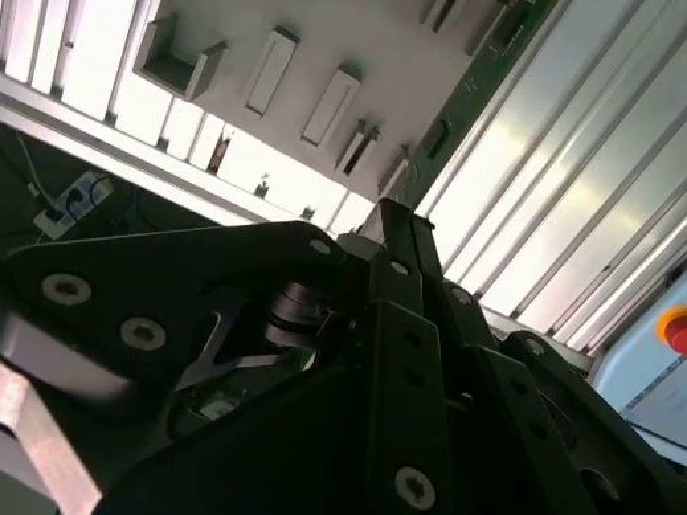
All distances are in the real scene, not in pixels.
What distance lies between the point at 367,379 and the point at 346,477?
0.02m

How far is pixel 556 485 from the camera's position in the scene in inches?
2.89

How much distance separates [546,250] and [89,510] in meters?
0.40

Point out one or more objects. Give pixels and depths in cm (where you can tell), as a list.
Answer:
- green stick (478, 89)
- red button (685, 332): 38.6 cm
- slotted fixture plate (339, 28): 33.8 cm

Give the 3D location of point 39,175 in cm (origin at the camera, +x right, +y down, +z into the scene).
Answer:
(-76.0, -20.5, 133.3)

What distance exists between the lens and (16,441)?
8.0 centimetres

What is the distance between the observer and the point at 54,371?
0.232 ft

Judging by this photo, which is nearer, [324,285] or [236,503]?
[236,503]

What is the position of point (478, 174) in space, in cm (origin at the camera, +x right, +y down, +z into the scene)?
(10.1, -6.2, 38.9)

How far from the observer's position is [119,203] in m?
1.34

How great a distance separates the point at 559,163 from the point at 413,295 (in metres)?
0.31

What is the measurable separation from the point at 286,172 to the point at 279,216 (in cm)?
3.7

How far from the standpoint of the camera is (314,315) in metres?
0.12

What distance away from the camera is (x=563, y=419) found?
0.11 metres

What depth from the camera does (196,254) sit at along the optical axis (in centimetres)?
9.5

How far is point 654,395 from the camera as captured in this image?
44.5cm

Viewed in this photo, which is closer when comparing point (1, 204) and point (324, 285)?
point (324, 285)
